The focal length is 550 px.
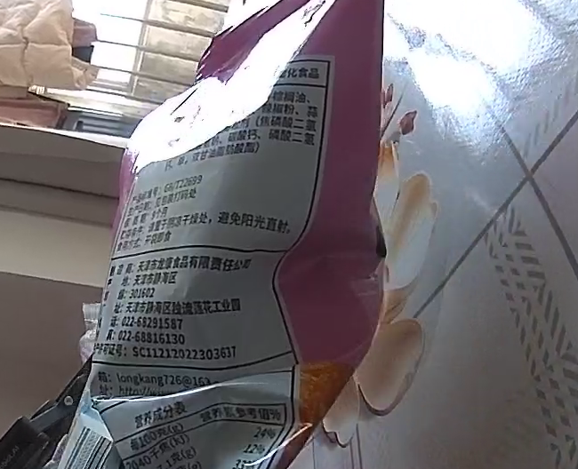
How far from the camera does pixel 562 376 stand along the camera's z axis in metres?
0.096

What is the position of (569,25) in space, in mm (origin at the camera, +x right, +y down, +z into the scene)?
(66, -50, 108)

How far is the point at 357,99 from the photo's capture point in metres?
0.102

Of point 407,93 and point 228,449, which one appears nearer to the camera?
point 228,449

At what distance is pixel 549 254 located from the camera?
0.107 m

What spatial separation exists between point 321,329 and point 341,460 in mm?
98

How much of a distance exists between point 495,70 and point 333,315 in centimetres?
8.5

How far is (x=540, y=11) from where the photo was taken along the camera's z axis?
119mm

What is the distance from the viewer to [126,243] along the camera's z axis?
0.110 m

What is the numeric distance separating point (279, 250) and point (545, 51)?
82 millimetres

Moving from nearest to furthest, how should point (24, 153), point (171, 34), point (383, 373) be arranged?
point (383, 373) < point (24, 153) < point (171, 34)

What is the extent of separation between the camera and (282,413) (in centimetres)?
9.2

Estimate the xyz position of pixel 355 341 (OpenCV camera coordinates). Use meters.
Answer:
(0.012, 0.019, 0.096)

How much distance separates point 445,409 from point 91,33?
90.33 inches

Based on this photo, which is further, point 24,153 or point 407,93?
point 24,153

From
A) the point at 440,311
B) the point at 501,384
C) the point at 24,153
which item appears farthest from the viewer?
the point at 24,153

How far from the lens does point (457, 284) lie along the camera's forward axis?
0.137 metres

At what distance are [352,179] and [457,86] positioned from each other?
2.87 inches

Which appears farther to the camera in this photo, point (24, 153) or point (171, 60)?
point (171, 60)

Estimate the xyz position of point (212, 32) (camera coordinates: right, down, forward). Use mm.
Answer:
(-314, -927, 2362)

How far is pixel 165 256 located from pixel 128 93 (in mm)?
2683

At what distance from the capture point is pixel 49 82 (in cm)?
177.2

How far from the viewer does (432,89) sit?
0.544 feet
